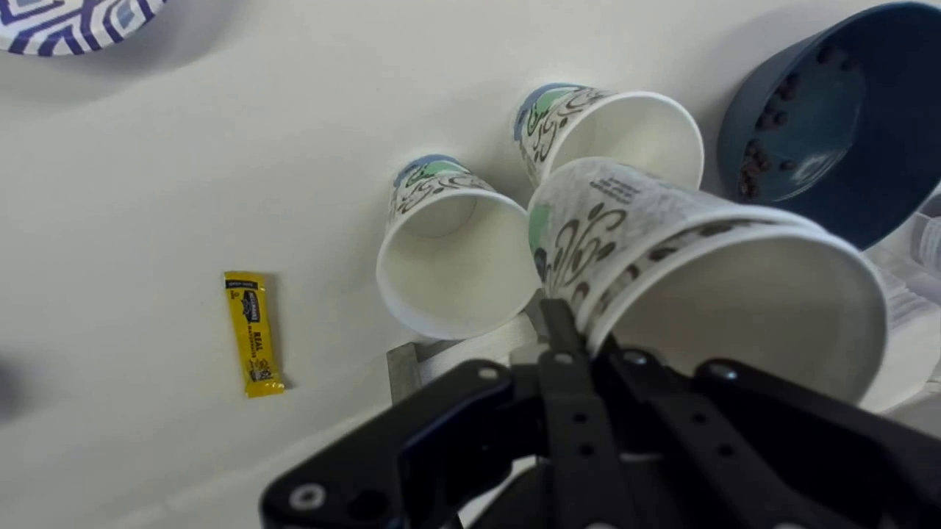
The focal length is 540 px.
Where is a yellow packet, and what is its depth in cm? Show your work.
Location: (253, 333)
Edges: (234, 336), (270, 329)
Size in pixels = √((270 − 234)² + (336 − 329)²) = 37 px
Physical size ≈ 2.7 cm
Depth = focal length × physical size ÷ size in pixels = 540 × 2.7 ÷ 37 = 39.4 cm
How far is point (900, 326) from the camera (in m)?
0.37
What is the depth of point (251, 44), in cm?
30.5
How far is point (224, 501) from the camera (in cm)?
46.8
